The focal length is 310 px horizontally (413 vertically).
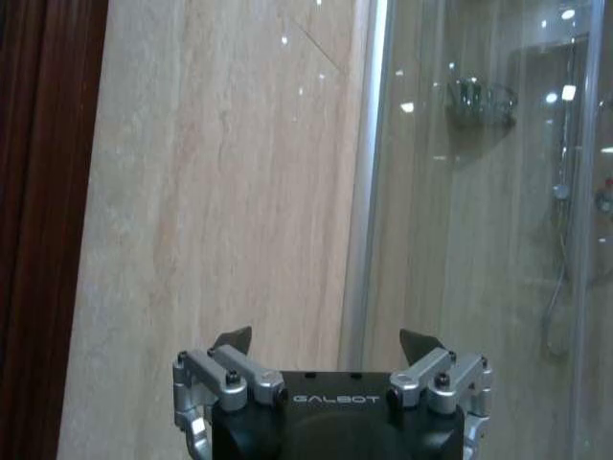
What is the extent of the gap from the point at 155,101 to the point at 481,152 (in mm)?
540

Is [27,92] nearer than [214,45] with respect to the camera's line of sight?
Yes

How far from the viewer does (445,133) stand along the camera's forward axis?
0.621 meters

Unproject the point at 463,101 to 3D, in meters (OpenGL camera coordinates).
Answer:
(0.297, 0.195, -0.612)

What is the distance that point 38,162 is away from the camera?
0.827 feet

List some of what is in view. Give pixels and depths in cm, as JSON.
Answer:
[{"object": "tiled wall", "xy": [220, 192], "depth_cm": 41.1}]

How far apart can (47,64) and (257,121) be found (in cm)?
24.2

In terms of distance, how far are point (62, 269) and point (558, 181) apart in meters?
0.660

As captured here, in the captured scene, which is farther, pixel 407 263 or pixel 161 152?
pixel 407 263

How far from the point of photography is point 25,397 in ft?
0.849

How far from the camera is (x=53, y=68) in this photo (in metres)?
0.255

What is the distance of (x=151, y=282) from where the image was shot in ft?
1.144

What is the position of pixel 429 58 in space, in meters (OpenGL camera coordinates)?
(0.252, 0.279, -0.666)

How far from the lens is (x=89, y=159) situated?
276 mm

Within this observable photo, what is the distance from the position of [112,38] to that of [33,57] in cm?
7.2

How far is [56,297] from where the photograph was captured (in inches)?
10.48

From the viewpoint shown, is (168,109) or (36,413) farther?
(168,109)

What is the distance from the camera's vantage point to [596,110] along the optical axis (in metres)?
0.485
